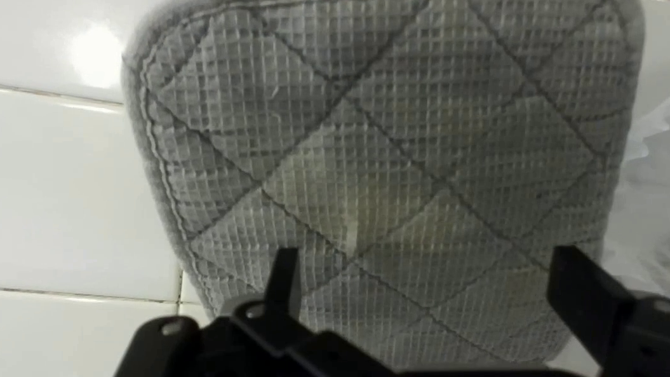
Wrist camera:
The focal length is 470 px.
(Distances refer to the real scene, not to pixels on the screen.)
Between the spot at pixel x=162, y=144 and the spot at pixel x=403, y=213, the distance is 0.088 m.
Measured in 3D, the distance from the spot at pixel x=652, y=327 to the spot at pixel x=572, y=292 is 0.039 m.
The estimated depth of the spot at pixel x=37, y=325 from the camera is 0.271 m.
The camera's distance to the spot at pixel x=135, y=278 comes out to 0.273 m.
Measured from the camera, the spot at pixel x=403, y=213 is 0.173 m away.
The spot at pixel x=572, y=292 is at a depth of 0.142 m.
